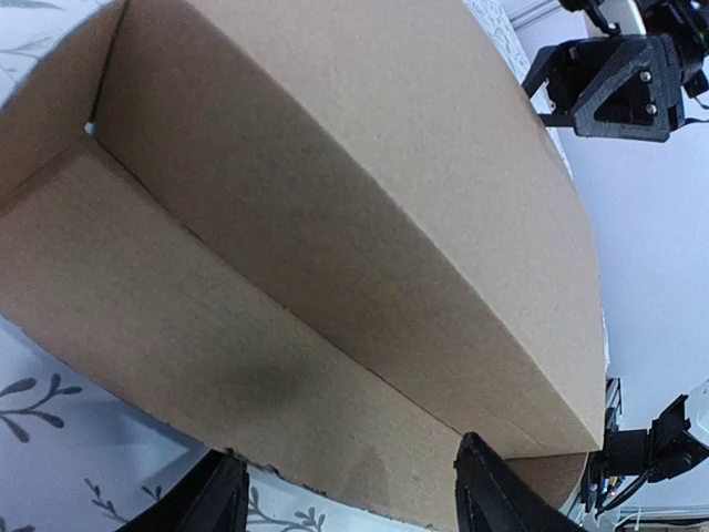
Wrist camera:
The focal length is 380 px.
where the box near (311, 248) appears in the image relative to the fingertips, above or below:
above
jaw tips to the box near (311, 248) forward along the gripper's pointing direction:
2.4 cm
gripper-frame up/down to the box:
5.0 cm up
